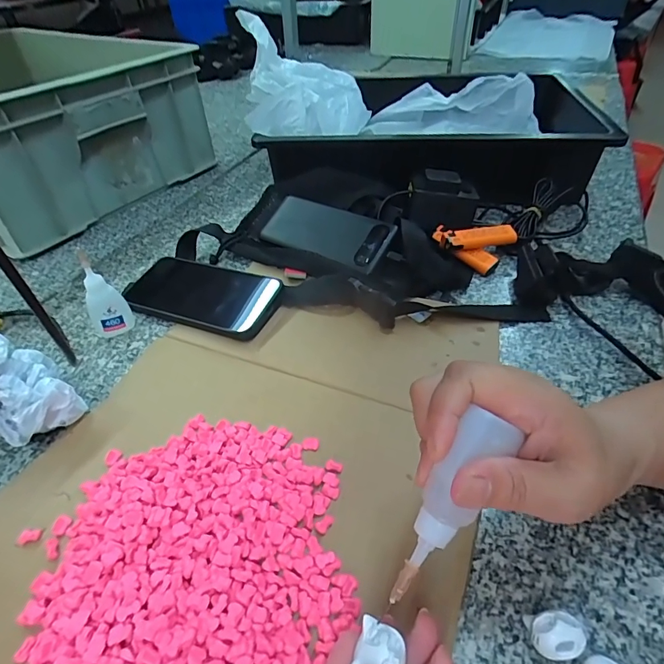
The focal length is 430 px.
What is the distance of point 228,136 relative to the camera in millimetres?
824

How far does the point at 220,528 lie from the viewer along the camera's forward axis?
0.260 m

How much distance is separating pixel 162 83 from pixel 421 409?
0.594 m

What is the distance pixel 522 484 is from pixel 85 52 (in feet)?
3.158

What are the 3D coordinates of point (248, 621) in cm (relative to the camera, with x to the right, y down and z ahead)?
(-4.3, 14.9, 22.1)

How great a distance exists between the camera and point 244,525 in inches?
10.32

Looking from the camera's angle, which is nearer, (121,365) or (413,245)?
(121,365)

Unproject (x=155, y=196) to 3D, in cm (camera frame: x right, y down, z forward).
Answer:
(-26.9, -20.6, 65.0)

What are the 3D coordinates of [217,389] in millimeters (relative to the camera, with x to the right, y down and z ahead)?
(-97, 49, 360)

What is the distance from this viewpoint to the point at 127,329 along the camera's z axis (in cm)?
42.9

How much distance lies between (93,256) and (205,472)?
372mm

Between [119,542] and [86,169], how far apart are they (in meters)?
0.482

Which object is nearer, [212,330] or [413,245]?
[212,330]

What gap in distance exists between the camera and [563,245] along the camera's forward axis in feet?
1.658

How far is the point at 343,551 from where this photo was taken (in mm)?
267

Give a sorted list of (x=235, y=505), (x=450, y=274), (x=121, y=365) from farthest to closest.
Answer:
(x=450, y=274) > (x=121, y=365) > (x=235, y=505)

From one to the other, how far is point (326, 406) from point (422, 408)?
0.152 metres

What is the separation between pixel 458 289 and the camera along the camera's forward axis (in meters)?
0.450

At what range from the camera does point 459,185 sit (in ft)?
1.625

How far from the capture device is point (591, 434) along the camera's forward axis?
18.4cm

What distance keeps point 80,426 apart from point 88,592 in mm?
139

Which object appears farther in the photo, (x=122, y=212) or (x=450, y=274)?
(x=122, y=212)

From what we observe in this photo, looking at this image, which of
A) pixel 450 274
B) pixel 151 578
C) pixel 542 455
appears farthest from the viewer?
pixel 450 274
